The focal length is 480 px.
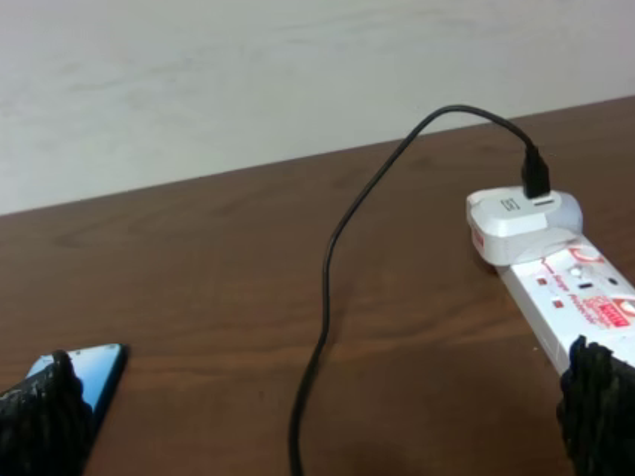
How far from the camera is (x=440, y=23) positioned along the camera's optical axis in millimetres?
540

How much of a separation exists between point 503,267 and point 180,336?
0.25m

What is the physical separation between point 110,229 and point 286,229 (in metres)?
0.22

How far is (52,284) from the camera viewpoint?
0.48 m

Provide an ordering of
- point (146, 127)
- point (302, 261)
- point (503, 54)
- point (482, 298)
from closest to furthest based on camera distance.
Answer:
point (482, 298)
point (302, 261)
point (503, 54)
point (146, 127)

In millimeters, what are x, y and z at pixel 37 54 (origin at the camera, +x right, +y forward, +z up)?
(-324, 548, 213)

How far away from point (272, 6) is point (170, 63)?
0.14m

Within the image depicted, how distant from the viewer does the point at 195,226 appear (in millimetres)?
521

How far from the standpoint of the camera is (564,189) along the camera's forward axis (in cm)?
44.3

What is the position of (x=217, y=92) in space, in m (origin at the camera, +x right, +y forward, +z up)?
(-0.120, 0.577, 0.175)

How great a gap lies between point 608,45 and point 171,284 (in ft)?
1.82

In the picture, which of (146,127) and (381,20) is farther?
(146,127)

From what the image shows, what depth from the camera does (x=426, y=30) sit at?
1.783 ft

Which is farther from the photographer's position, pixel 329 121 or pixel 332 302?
pixel 329 121

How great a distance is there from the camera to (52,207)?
2.135ft

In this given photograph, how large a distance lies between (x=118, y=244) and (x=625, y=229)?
0.48 meters

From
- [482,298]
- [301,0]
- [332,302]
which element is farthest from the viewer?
[301,0]

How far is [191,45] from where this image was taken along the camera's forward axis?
54.7cm

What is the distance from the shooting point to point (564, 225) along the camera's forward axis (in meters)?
0.32

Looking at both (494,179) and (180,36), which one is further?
(180,36)

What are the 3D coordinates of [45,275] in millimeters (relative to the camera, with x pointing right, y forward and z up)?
(-283, 498, -39)

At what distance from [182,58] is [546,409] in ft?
1.66

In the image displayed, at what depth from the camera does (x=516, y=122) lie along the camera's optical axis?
0.59 metres
